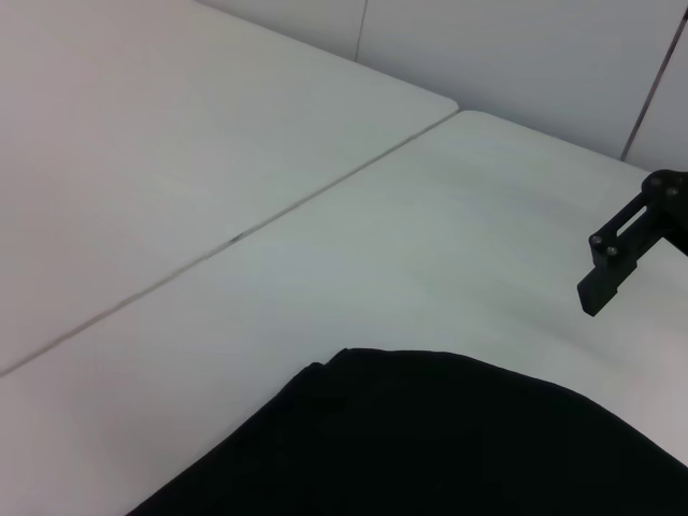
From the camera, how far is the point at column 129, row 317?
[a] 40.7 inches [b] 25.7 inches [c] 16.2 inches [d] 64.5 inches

c

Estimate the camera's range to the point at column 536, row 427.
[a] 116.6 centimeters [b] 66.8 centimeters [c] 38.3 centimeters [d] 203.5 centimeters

c

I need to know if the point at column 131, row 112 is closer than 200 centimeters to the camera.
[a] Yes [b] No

a

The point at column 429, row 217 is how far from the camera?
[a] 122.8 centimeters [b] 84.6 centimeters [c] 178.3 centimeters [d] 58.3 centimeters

d

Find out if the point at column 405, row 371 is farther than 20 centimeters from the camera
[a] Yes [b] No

a

